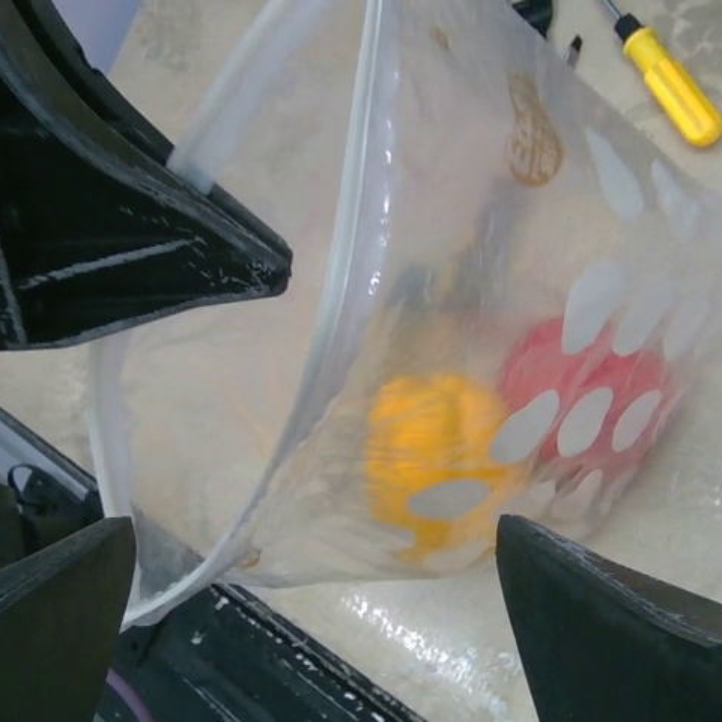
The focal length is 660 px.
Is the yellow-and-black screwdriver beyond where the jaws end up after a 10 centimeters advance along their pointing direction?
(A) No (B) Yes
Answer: (B)
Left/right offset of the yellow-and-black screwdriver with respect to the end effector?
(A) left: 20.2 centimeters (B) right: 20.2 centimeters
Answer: (B)
